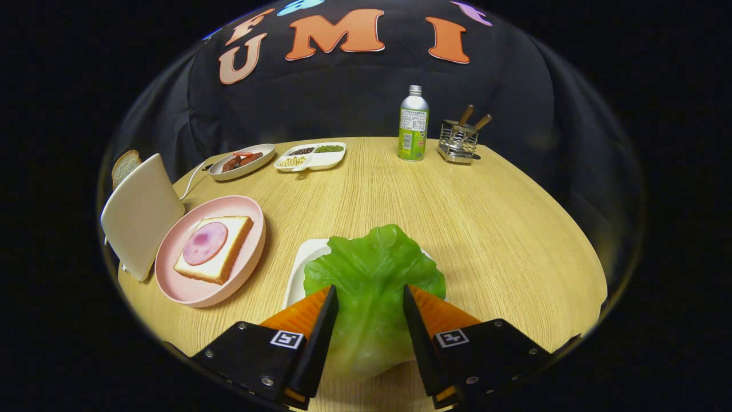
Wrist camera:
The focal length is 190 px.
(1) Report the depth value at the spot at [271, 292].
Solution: Roughly 157 millimeters from the viewpoint.
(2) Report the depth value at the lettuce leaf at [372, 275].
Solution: Roughly 146 millimeters from the viewpoint.
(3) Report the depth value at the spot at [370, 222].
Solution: Roughly 247 millimeters from the viewpoint.
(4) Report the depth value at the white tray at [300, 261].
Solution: Roughly 177 millimeters from the viewpoint.
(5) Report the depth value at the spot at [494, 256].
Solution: Roughly 183 millimeters from the viewpoint.
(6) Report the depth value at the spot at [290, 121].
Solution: Roughly 636 millimeters from the viewpoint.
